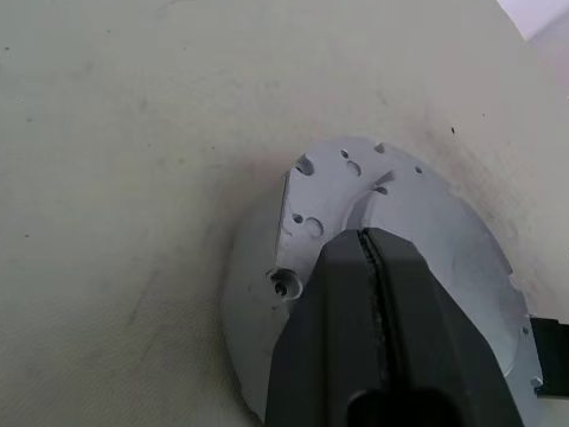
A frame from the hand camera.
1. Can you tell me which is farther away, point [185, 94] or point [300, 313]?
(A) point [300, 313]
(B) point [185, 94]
B
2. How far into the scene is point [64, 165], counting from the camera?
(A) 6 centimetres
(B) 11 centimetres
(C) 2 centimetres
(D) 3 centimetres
B
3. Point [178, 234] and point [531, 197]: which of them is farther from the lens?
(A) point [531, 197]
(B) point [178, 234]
A
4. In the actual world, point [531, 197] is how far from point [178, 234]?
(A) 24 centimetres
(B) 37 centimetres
A
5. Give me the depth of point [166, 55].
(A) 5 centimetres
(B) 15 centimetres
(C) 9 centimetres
B
